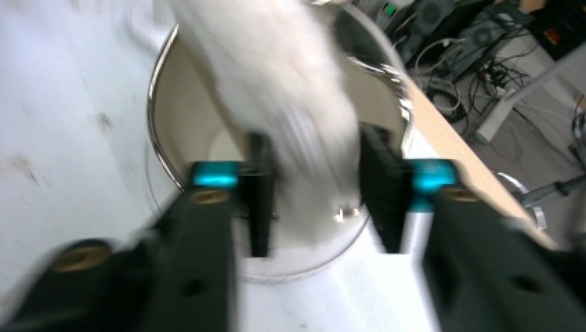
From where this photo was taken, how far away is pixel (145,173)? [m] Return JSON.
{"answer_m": 0.19}
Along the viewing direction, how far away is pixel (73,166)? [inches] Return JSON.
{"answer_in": 7}
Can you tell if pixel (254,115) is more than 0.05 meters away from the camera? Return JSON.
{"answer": true}
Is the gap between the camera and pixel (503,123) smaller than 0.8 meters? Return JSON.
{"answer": false}
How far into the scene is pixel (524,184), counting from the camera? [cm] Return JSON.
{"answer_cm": 126}
